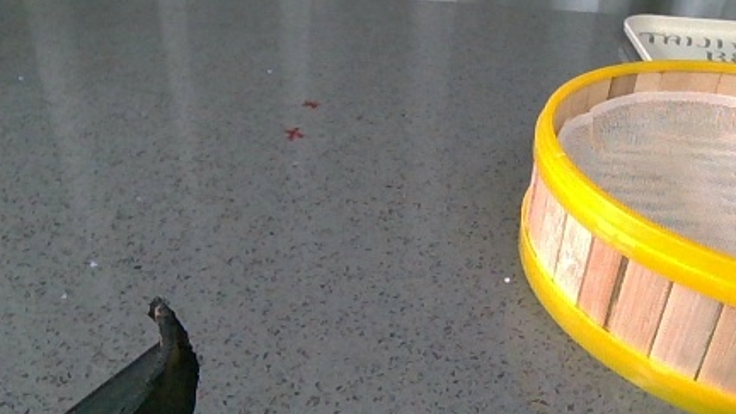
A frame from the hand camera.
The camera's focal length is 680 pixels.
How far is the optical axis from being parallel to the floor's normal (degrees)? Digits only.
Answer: 59
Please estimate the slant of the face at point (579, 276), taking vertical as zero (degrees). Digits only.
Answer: 2
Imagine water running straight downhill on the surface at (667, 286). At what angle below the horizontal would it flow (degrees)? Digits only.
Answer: 82
